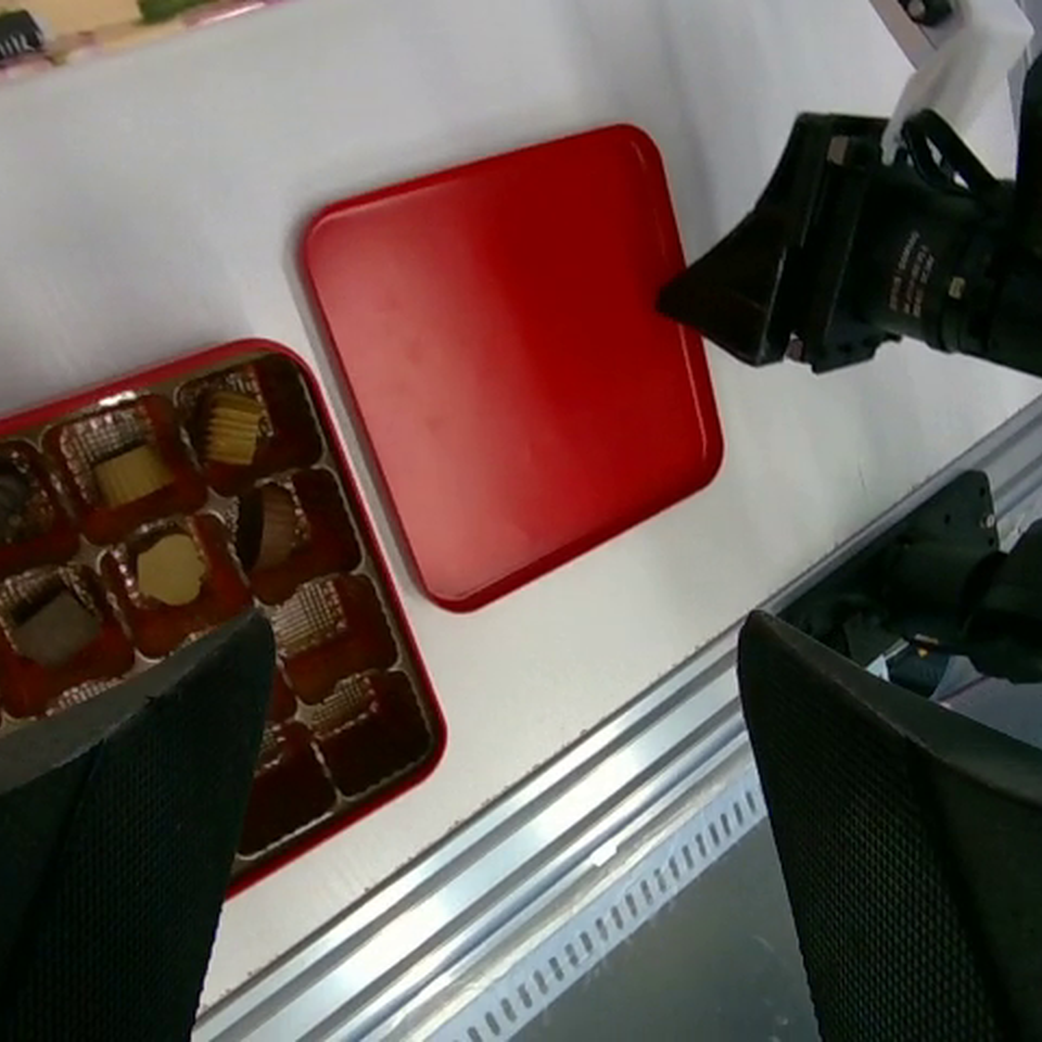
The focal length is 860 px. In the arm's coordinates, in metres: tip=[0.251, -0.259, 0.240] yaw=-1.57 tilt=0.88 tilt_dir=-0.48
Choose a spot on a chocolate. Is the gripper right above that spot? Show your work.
Chocolate: at (55, 628)
Going straight down, the gripper lands at: (257, 522)
Error right in the picture ≈ -0.066 m
Error up in the picture ≈ -0.032 m
Picture right, in the arm's axes = (cos(yaw), sin(yaw)) = (cos(-1.57), sin(-1.57)) = (0.001, -1.000)
Picture up, in the arm's axes = (-sin(yaw), cos(yaw)) = (1.000, 0.001)
Move = error right × picture right + error up × picture up = -0.066 × (0.001, -1.000) + (-0.032) × (1.000, 0.001) = (-0.032, 0.066) m
New position = tip + move = (0.251, -0.259) + (-0.032, 0.066) = (0.219, -0.193) m
Distance to move = √((-0.032)² + 0.066²) = 0.073 m
Lined up (within 0.02 m)? 0.073 ≥ 0.02, so no
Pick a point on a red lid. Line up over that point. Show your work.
Red lid: at (537, 411)
Going straight down, the gripper lands at: (257, 522)
Error right in the picture ≈ 0.142 m
Error up in the picture ≈ 0.040 m
Picture right, in the arm's axes = (cos(yaw), sin(yaw)) = (cos(-1.57), sin(-1.57)) = (0.001, -1.000)
Picture up, in the arm's axes = (-sin(yaw), cos(yaw)) = (1.000, 0.001)
Move = error right × picture right + error up × picture up = 0.142 × (0.001, -1.000) + 0.040 × (1.000, 0.001) = (0.040, -0.142) m
New position = tip + move = (0.251, -0.259) + (0.040, -0.142) = (0.291, -0.401) m
Distance to move = √(0.040² + (-0.142)²) = 0.148 m
Lined up before the move (within 0.02 m)? 0.148 ≥ 0.02, so no
